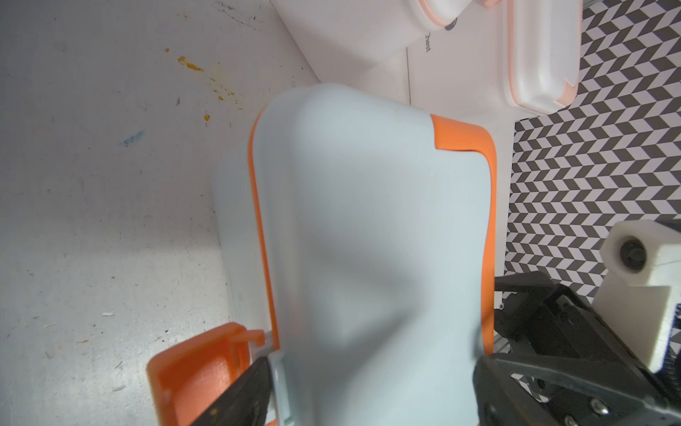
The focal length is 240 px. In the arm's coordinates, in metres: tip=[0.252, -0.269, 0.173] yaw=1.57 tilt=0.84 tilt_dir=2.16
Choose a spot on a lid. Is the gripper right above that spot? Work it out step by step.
Lid: pixel (369, 222)
Going straight down, the gripper lands at: (354, 358)
Offset right in the image ≈ 0.005 m
Offset up in the image ≈ 0.052 m
Image right, in the arm's axes = (cos(yaw), sin(yaw)) = (cos(1.57), sin(1.57)) = (0.001, 1.000)
Image up, in the arm's axes = (-sin(yaw), cos(yaw)) = (-1.000, 0.001)
Move = offset right × image right + offset up × image up = 0.005 × (0.001, 1.000) + 0.052 × (-1.000, 0.001) = (-0.052, 0.005) m
Target = tip + move = (0.252, -0.269) + (-0.052, 0.005) = (0.200, -0.264) m
Length of the move = √((-0.052)² + 0.005²) = 0.052 m
Lined up (within 0.02 m)? 0.052 ≥ 0.02, so no
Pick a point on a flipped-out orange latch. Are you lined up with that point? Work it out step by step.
Flipped-out orange latch: pixel (191, 373)
Going straight down, the gripper lands at: (354, 358)
Offset right in the image ≈ -0.050 m
Offset up in the image ≈ 0.000 m
Image right, in the arm's axes = (cos(yaw), sin(yaw)) = (cos(1.57), sin(1.57)) = (0.001, 1.000)
Image up, in the arm's axes = (-sin(yaw), cos(yaw)) = (-1.000, 0.001)
Move = offset right × image right + offset up × image up = -0.050 × (0.001, 1.000) + 0.000 × (-1.000, 0.001) = (0.000, -0.050) m
Target = tip + move = (0.252, -0.269) + (0.000, -0.050) = (0.252, -0.319) m
Length of the move = √(0.000² + (-0.050)²) = 0.050 m
Lined up (within 0.02 m)? 0.050 ≥ 0.02, so no
